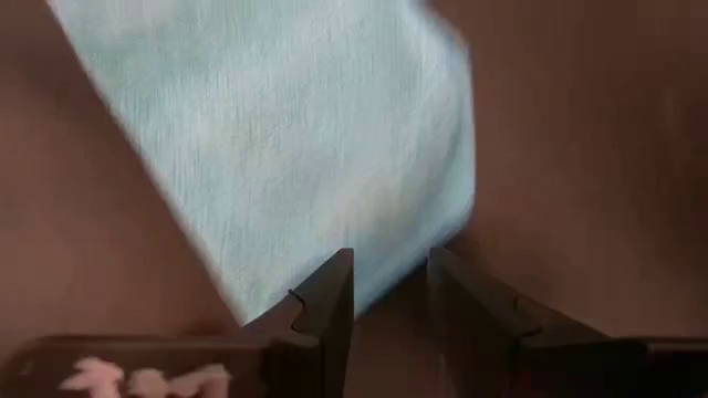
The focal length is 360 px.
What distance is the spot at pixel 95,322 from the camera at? The spot at pixel 95,322 appears at a camera distance of 17.9 centimeters.
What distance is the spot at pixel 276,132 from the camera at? The spot at pixel 276,132 appears at a camera distance of 16.7 centimeters.
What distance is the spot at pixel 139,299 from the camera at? The spot at pixel 139,299 appears at a camera distance of 17.6 centimeters.
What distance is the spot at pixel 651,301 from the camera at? The spot at pixel 651,301 appears at a camera distance of 13.6 centimeters.
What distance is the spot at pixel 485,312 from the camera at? The spot at pixel 485,312 appears at a camera distance of 6.8 centimeters.
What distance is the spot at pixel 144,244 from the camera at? The spot at pixel 144,244 appears at a camera distance of 17.8 centimeters.
